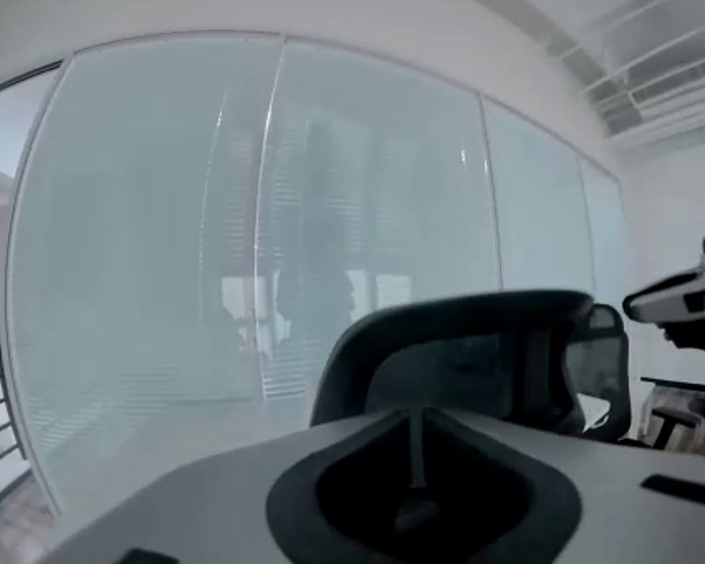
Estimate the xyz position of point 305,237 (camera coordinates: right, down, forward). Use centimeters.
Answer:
(-16.7, -15.6, 89.4)

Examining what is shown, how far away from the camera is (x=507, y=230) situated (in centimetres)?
113.8

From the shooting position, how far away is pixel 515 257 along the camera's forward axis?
1141mm

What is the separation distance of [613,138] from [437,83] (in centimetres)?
250.2

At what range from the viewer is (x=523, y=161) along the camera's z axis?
123.0cm

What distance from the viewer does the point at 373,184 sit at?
970 millimetres

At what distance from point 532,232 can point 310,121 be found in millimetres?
1285

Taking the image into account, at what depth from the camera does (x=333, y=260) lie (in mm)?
910

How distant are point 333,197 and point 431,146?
0.549m

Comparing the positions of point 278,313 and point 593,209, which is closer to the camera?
point 278,313

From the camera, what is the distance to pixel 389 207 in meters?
0.980

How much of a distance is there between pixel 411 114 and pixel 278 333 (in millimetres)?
1103

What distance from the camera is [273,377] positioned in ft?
2.709

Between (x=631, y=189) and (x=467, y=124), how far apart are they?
2.647m

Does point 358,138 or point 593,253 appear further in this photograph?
point 593,253

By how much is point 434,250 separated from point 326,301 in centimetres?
49.8

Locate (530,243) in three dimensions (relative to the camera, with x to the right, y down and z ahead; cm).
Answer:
(100.2, -23.7, 118.4)

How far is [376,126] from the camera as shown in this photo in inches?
39.19

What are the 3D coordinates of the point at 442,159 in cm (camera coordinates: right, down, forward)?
(40.2, -59.2, 106.8)

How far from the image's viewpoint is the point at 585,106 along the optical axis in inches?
63.38

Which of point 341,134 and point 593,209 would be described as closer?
point 341,134
